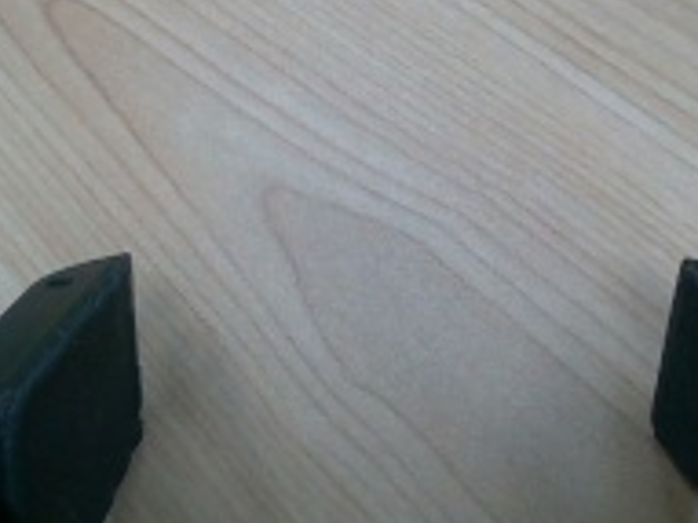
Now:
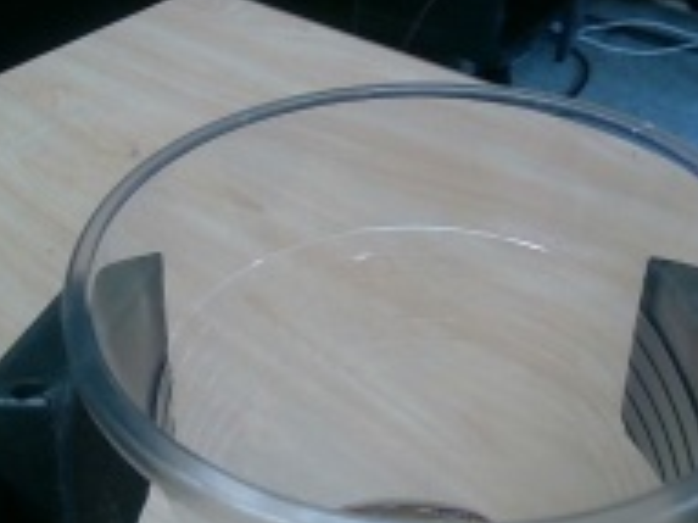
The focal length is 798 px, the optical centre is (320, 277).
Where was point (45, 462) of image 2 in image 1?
on the gripper
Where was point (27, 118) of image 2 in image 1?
out of view
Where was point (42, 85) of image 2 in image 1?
out of view
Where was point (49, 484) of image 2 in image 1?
on the gripper
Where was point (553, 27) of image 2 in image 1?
out of view
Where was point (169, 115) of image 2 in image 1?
out of view
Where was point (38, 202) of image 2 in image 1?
out of view
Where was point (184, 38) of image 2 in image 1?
out of view
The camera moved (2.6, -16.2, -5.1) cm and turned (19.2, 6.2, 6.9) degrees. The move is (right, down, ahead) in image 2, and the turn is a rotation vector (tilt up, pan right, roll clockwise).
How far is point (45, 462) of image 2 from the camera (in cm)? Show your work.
Match in image 1: it moves with the camera, so can't triangulate
Depth by eye ≈ 7.1 cm
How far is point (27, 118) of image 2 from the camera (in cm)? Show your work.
Match in image 1: out of view, so can't triangulate
Depth by eye ≈ 48.7 cm
